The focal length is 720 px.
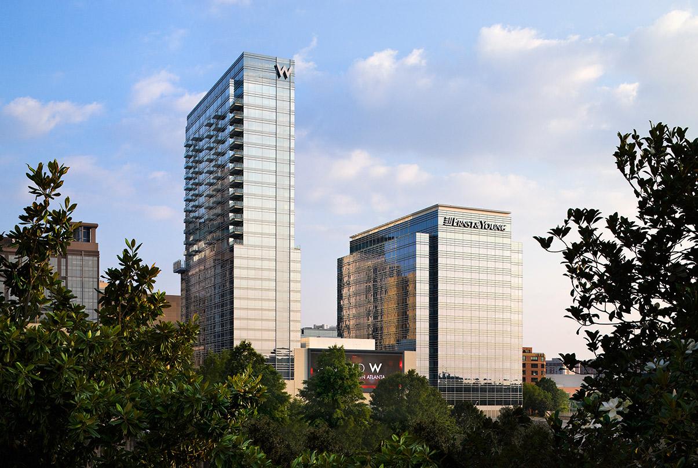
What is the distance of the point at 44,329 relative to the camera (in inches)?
481

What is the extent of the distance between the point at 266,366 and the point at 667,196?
61.3 metres

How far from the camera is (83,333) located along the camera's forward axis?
12305 millimetres

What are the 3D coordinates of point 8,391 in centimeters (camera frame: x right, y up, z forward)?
(-496, -229, 1052)

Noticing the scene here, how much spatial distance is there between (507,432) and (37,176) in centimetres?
936

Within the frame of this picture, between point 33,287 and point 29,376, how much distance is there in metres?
3.47

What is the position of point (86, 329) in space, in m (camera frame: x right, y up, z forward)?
(-4.66, -1.69, 12.83)

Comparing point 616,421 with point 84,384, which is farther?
point 84,384

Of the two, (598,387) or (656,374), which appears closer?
(656,374)

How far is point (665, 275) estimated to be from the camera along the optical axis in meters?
8.83

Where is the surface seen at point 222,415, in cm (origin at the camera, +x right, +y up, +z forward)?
(-183, -264, 1051)

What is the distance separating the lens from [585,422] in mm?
8383

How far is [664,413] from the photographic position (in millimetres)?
6484

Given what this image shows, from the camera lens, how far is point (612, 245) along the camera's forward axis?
922 centimetres

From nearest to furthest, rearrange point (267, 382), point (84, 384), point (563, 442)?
point (563, 442), point (84, 384), point (267, 382)

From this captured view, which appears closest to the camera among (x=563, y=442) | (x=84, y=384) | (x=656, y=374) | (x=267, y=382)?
(x=656, y=374)

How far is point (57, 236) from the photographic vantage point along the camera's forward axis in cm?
1375

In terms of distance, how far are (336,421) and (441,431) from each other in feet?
92.6

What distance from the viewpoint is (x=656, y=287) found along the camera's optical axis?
8859 millimetres

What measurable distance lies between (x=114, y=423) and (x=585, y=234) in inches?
278

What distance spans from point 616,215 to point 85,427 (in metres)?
7.82

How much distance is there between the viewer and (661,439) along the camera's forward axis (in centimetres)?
757
